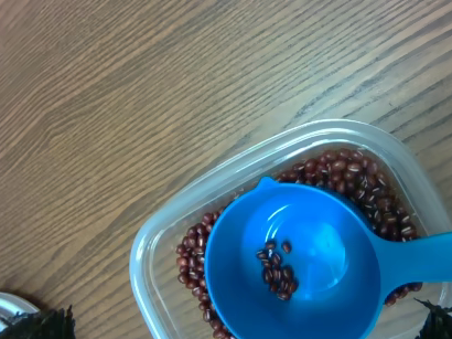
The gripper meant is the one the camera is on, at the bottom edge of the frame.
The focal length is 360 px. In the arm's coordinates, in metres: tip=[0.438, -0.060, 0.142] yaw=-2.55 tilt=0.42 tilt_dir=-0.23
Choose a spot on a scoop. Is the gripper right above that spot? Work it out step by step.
Scoop: pixel (292, 275)
Spot straight below the gripper: (309, 233)
Offset right in the picture: about -0.010 m
Offset up in the picture: about -0.027 m
Picture right, in the arm's axes = (cos(yaw), sin(yaw)) = (cos(-2.55), sin(-2.55)) = (-0.830, -0.558)
Picture up, in the arm's axes = (-sin(yaw), cos(yaw)) = (0.558, -0.830)
Move = offset right * picture right + offset up * picture up = -0.010 * (-0.830, -0.558) + (-0.027) * (0.558, -0.830) = (-0.007, 0.028) m
Target = tip + move = (0.438, -0.060) + (-0.007, 0.028) = (0.431, -0.032) m
Distance to move = sqrt((-0.007)^2 + 0.028^2) = 0.029 m
Lined up (within 0.02 m)? 0.029 >= 0.02, so no
